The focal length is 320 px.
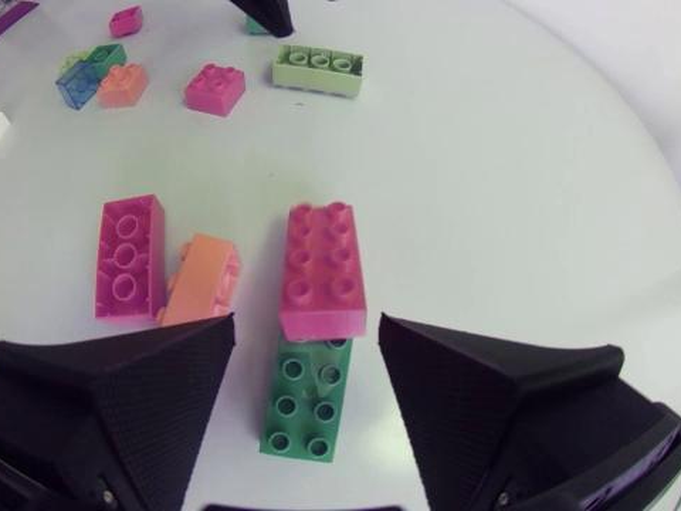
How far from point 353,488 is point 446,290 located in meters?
0.116

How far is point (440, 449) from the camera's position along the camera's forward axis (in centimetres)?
7.2

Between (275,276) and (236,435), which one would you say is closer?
(236,435)

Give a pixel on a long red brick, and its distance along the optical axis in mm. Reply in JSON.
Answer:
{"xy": [131, 256], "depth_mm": 135}

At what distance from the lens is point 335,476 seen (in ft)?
0.426

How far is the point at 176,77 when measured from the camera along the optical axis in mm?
204

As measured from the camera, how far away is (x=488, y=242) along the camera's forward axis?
0.190 m

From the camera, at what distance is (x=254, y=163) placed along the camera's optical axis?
184 mm

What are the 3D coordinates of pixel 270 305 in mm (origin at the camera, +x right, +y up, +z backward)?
(-34, -25, -156)

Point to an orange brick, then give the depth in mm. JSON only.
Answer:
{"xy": [199, 277], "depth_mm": 125}

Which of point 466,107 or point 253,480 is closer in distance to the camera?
point 253,480

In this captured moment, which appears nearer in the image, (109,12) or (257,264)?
(257,264)

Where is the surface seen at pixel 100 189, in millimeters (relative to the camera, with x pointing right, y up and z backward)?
(-152, 41, -161)

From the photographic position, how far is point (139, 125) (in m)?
0.183

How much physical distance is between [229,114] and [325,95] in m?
0.071

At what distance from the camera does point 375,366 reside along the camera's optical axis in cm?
15.3

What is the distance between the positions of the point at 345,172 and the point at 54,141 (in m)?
0.231

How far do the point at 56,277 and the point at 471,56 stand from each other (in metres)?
0.408

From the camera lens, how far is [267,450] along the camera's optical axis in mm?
113

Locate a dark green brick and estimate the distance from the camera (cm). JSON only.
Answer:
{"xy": [305, 398], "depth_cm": 12.4}

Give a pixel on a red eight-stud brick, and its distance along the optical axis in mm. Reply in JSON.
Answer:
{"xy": [324, 270], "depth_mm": 126}
